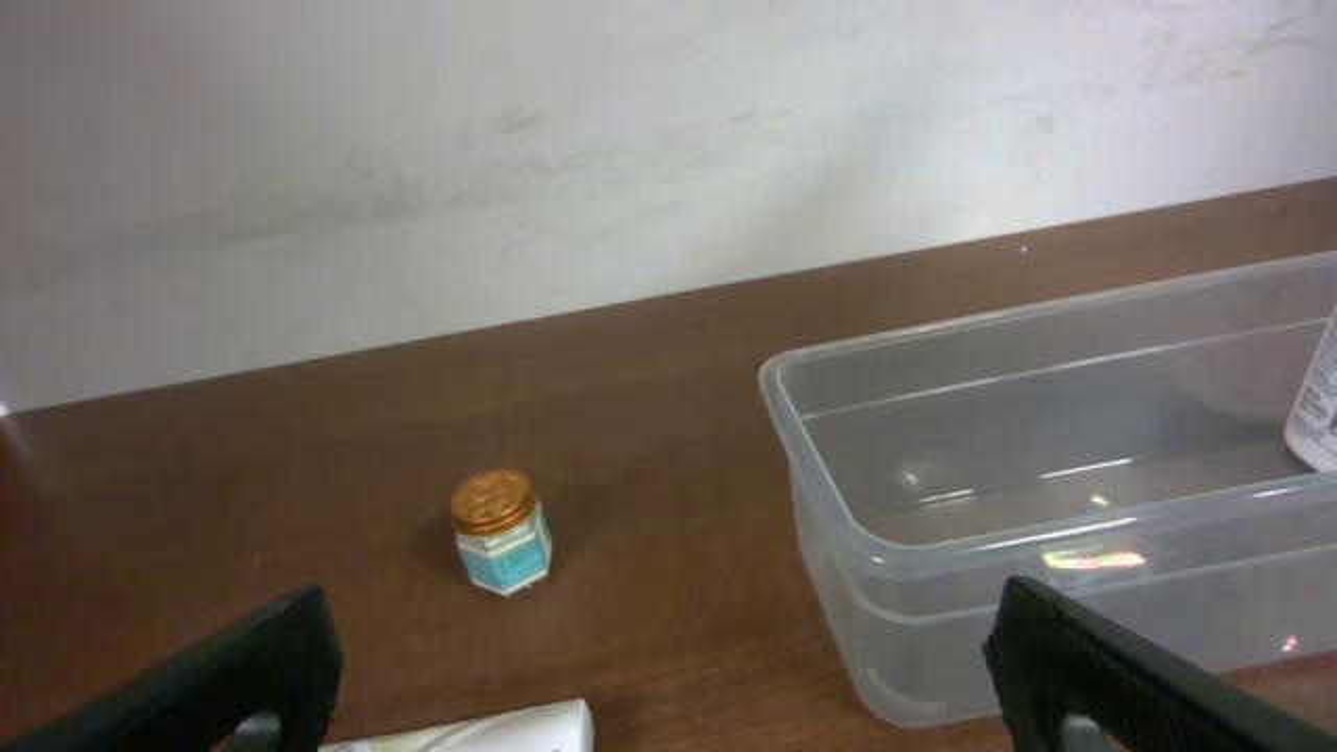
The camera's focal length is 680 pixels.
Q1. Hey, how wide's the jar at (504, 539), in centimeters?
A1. About 4 centimeters, judging by the image.

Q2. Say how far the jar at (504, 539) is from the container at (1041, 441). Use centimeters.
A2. About 27 centimeters, straight-line.

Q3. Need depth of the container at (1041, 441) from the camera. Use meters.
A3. Somewhere near 0.34 meters.

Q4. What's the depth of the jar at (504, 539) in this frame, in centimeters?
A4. Around 32 centimeters.

